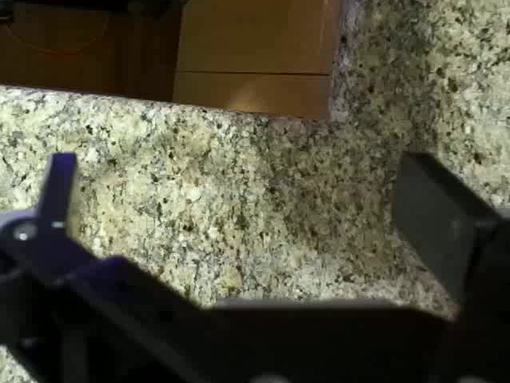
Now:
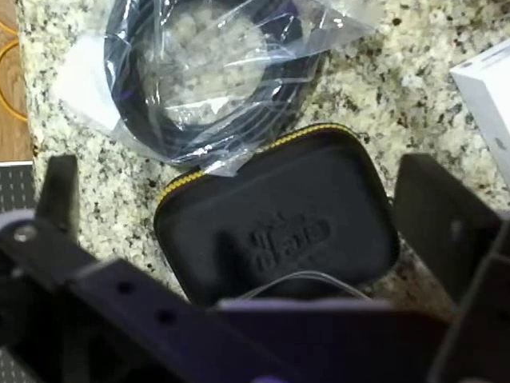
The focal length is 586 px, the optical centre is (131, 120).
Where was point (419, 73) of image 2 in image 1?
hidden
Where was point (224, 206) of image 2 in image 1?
out of view
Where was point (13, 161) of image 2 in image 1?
out of view
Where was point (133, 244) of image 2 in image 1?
out of view
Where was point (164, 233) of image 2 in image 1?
out of view
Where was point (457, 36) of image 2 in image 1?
hidden
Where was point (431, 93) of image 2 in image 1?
hidden
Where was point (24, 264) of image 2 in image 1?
on the gripper
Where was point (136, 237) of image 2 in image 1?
out of view
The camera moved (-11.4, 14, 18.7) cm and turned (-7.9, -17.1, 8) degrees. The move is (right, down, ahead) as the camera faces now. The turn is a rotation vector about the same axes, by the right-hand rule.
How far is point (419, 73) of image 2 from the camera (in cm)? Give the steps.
Match in image 1: hidden, so can't triangulate
Depth ≈ 37.7 cm
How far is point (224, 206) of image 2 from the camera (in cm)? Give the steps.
Match in image 1: out of view, so can't triangulate
Depth ≈ 35.0 cm
